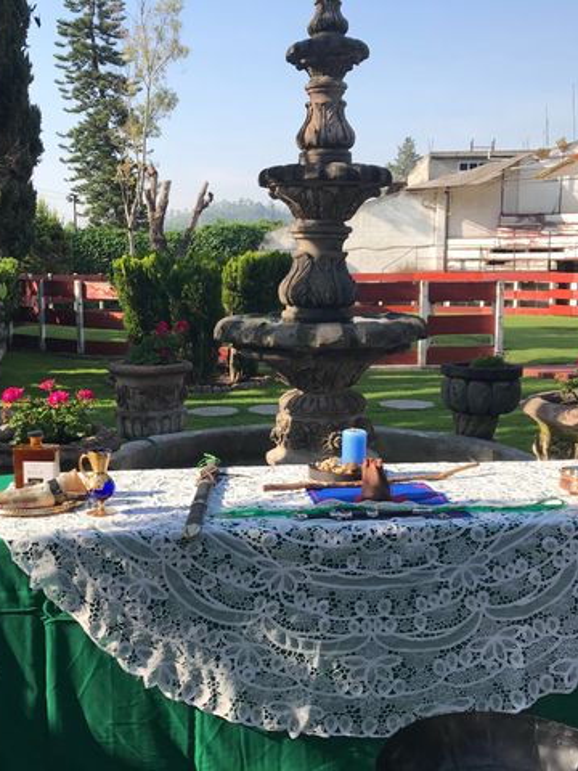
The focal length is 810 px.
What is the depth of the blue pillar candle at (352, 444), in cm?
343.4
